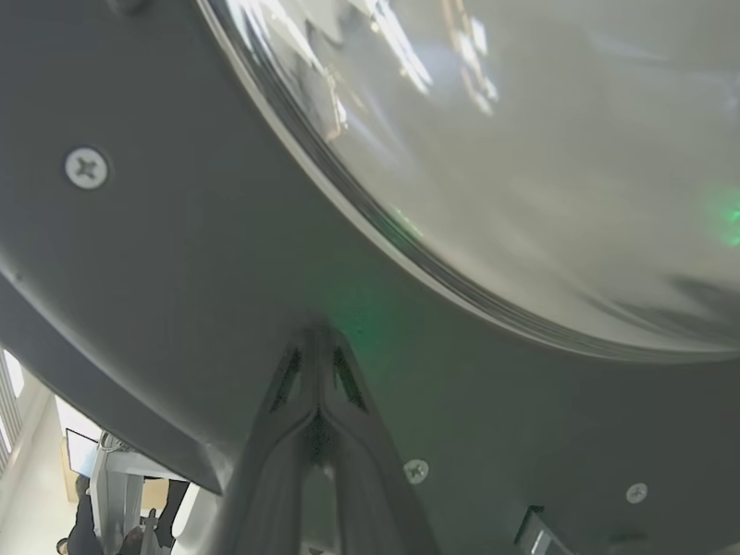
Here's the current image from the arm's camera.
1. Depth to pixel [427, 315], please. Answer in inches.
5.3
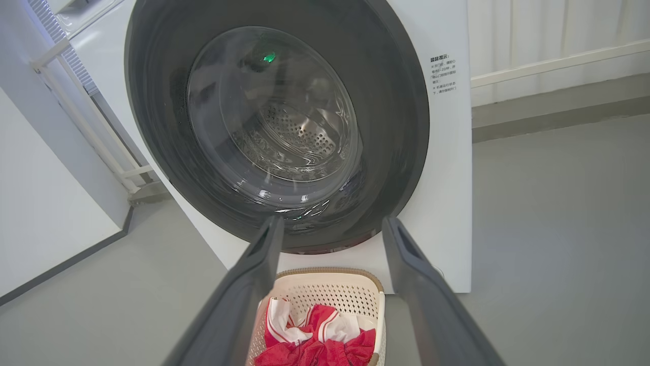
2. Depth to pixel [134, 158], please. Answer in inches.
61.8
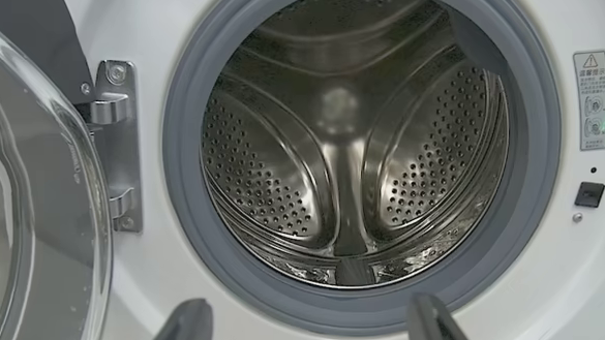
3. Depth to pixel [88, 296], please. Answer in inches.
10.8
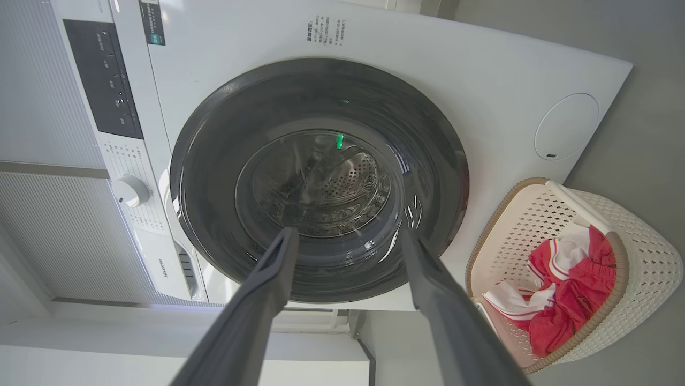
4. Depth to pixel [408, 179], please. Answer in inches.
16.2
